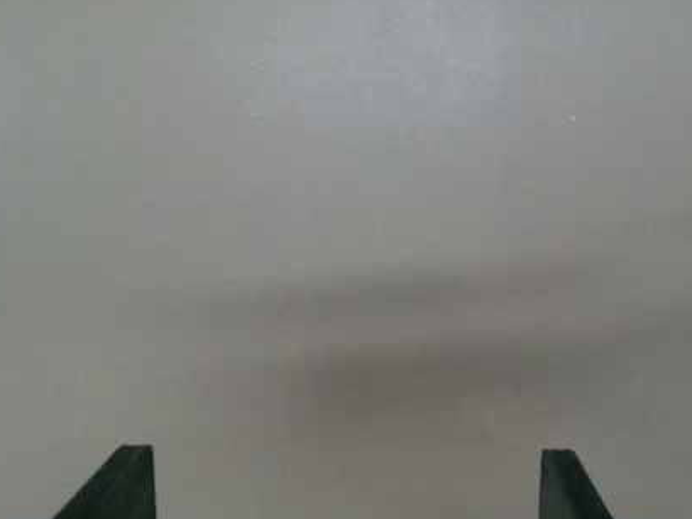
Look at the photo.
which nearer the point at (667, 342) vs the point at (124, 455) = The point at (124, 455)
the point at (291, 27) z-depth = 55.6 cm
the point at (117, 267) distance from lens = 60.8 cm
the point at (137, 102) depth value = 58.0 cm
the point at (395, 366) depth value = 60.0 cm
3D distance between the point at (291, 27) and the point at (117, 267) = 26.6 cm
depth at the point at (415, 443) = 61.1 cm
